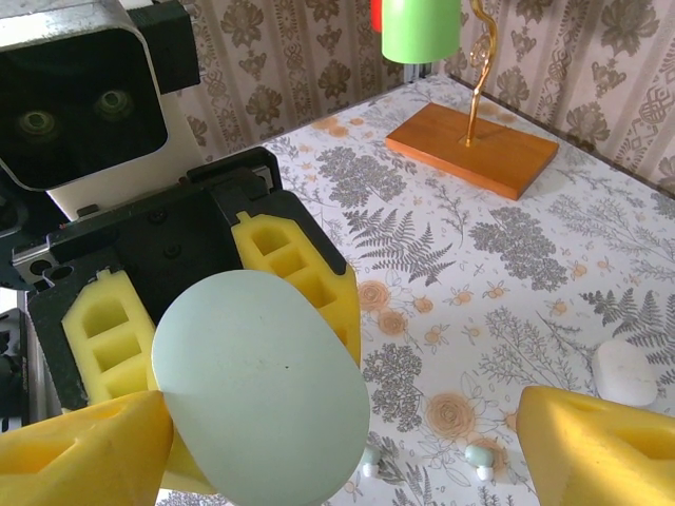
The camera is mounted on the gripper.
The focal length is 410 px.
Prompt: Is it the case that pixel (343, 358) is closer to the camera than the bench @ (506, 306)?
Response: yes

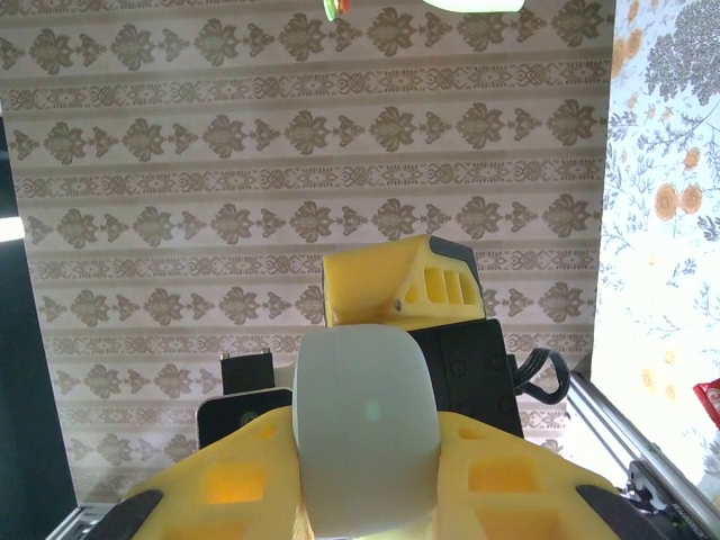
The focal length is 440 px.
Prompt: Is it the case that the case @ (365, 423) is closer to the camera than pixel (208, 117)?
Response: yes

